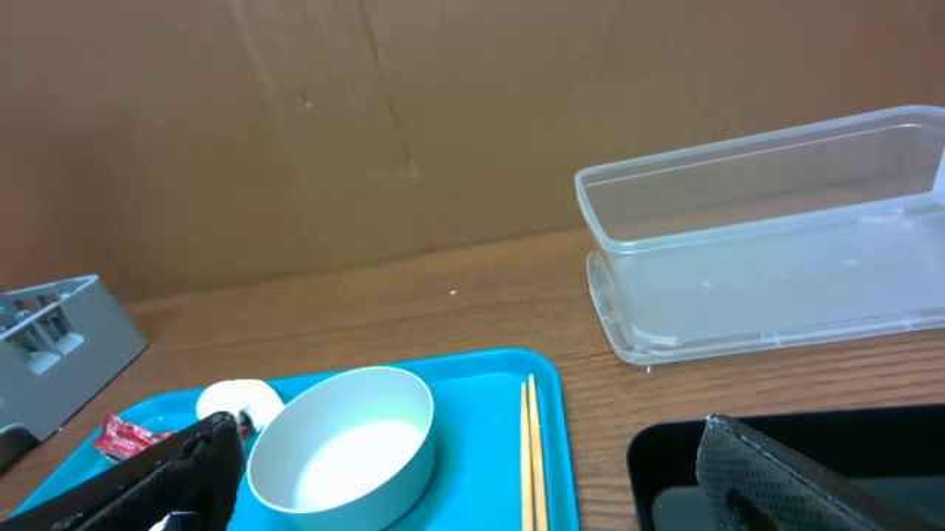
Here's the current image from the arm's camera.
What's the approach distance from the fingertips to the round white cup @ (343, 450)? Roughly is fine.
~19 centimeters
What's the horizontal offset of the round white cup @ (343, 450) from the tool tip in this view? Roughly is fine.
9 centimeters left
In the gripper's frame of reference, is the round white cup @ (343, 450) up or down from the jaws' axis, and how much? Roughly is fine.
20 centimeters down
